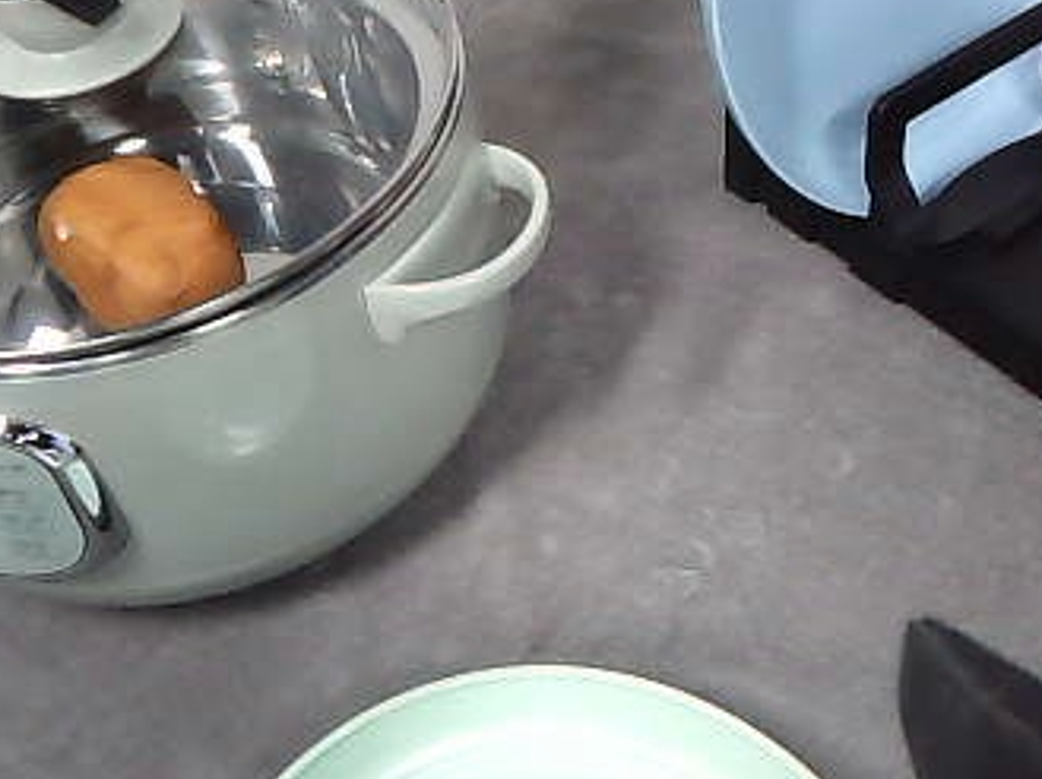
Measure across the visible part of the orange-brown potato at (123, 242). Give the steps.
True size: about 5.9 cm
Edges: (59, 270), (210, 206)
Size in the image = sqrt((210 - 59)^2 + (270 - 206)^2) = 164 px
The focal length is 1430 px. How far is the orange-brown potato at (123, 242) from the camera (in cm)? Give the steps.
Depth = focal length * true size / size in the image = 1430 * 5.9 / 164 = 51.4 cm
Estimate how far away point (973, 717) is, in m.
0.100
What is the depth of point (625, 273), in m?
0.575
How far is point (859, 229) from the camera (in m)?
0.545
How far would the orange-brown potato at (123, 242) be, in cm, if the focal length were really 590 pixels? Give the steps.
Depth = focal length * true size / size in the image = 590 * 5.9 / 164 = 21.2 cm
